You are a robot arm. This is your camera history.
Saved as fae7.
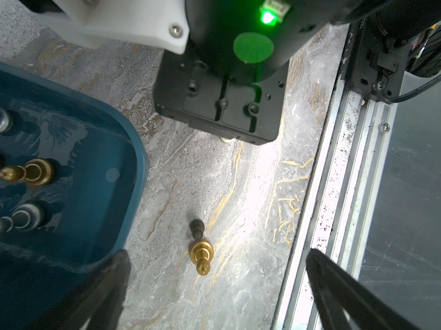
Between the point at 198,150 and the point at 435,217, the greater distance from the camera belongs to the point at 435,217.
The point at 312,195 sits 22.5 cm from the camera.
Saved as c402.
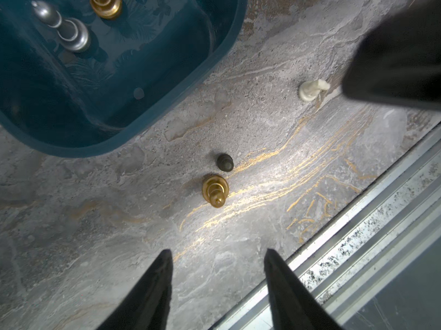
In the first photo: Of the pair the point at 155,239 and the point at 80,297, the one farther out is the point at 155,239.
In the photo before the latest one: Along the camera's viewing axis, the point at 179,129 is 20.4 cm out.
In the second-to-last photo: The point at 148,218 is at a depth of 20.0 cm.
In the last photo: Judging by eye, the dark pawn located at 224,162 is 17.0 cm from the camera.
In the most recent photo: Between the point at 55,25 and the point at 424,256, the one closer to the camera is the point at 55,25.
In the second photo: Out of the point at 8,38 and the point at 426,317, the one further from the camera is the point at 426,317.
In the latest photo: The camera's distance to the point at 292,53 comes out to 17.0 cm.
